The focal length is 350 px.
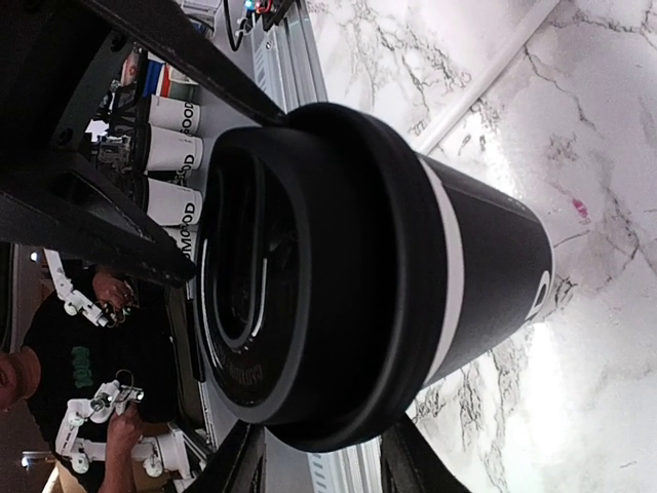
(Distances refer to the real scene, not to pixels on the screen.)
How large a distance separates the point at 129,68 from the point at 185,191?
1.511 feet

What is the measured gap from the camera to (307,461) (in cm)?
30.2

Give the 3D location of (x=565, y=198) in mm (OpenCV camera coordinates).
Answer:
(104, -19, 125)

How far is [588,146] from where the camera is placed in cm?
11.4

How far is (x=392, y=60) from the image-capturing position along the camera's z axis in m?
0.21

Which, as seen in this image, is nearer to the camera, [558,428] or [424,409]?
[558,428]

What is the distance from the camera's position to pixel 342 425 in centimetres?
6.2

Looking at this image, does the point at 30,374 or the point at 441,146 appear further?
the point at 30,374

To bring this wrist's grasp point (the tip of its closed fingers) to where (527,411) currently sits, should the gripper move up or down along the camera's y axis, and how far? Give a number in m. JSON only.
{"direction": "down", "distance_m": 0.026}

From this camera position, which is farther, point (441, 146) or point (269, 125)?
point (441, 146)

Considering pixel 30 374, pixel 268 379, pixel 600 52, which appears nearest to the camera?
pixel 268 379

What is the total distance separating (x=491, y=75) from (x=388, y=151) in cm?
13.6

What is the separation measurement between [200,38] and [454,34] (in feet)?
0.53

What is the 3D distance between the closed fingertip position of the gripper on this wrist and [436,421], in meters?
0.12

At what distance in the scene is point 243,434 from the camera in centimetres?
7.6

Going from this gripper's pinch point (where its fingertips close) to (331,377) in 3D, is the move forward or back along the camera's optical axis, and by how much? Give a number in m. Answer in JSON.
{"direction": "back", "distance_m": 0.036}

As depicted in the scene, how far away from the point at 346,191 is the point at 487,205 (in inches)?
1.76

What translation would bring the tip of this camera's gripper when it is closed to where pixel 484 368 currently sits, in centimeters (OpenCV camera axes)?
(8.1, 1.0, 6.3)

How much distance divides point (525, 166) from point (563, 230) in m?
0.03

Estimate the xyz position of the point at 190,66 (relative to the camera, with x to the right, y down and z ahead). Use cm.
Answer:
(-2.9, -3.9, 6.8)

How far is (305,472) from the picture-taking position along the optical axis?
0.31 metres

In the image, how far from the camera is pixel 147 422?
0.83 metres

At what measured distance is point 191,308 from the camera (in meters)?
0.64

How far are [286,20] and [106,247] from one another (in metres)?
0.37

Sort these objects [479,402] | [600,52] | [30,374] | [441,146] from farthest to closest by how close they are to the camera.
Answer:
[30,374]
[441,146]
[479,402]
[600,52]

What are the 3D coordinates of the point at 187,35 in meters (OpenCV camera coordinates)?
(-0.029, -0.046, 0.065)

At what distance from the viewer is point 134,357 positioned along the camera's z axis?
0.88 metres
